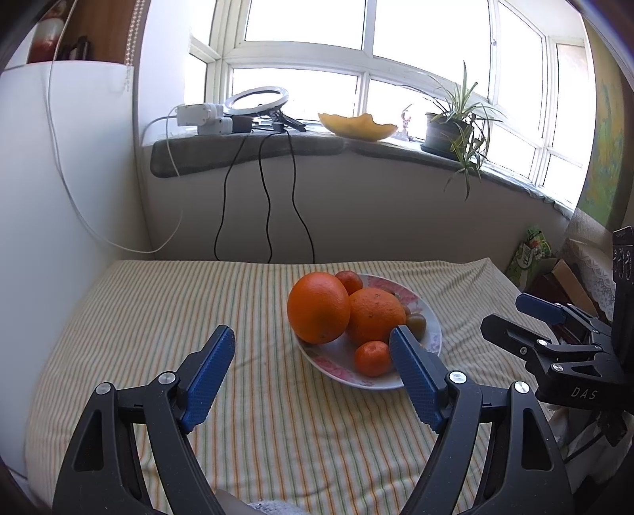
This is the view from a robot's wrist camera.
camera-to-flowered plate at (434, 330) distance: 0.261 meters.
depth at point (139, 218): 0.458 meters.
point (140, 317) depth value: 0.266 meters.
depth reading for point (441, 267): 0.419 meters.
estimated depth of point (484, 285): 0.383 meters.
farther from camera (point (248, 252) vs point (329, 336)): Point (248, 252).
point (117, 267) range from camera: 0.341 meters.
